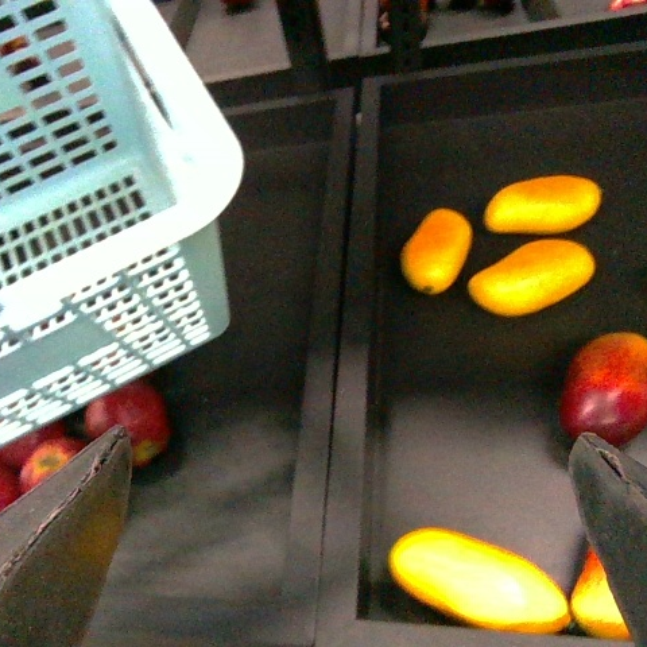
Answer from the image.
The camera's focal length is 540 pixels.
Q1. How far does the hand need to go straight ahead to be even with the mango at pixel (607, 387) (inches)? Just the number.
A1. 10.5

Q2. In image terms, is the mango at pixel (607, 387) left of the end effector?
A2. no

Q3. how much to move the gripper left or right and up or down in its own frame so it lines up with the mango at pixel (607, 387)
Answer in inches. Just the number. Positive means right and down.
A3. 9.0, 7.1

